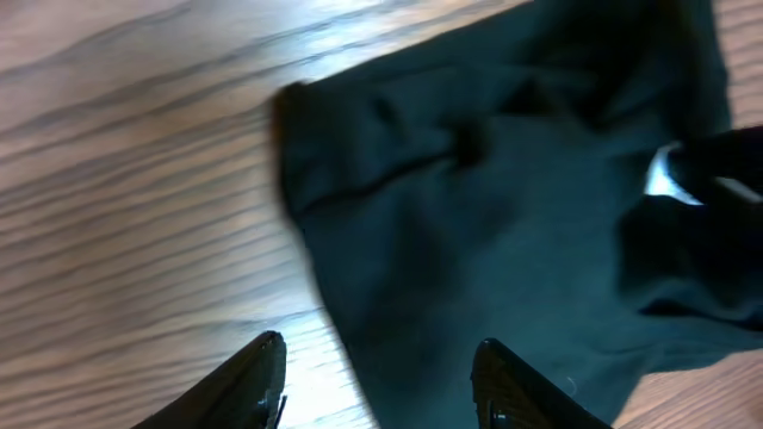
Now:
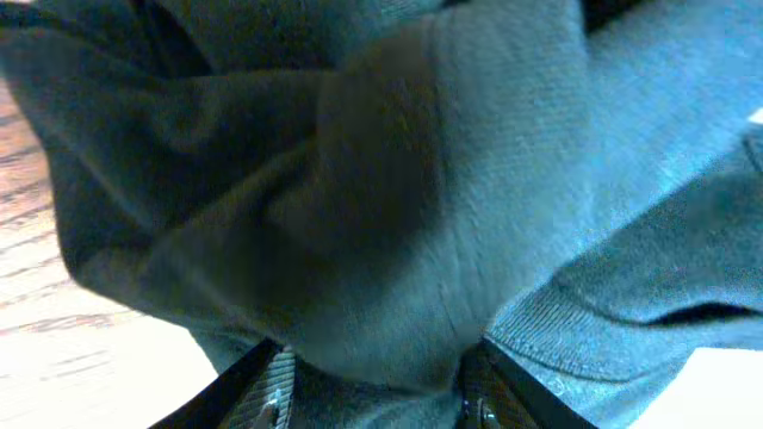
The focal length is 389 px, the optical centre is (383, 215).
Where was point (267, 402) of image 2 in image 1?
on the gripper
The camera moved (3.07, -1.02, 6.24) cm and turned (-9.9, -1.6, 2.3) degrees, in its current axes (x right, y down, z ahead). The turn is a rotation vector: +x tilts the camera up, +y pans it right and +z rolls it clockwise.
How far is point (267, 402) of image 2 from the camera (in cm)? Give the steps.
In image 1: it moves with the camera, so can't triangulate
Depth by eye ~ 7.7 cm
